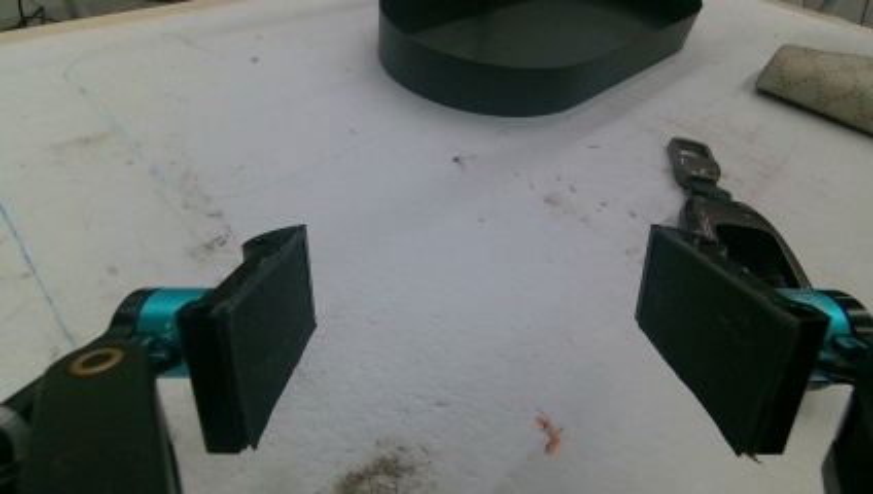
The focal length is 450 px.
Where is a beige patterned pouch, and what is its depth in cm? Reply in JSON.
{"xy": [822, 79], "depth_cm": 29.2}
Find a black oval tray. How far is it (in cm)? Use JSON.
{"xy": [565, 52], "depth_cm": 33.4}
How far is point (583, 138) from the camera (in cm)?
25.5
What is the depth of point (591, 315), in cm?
17.0
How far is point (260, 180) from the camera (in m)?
0.204
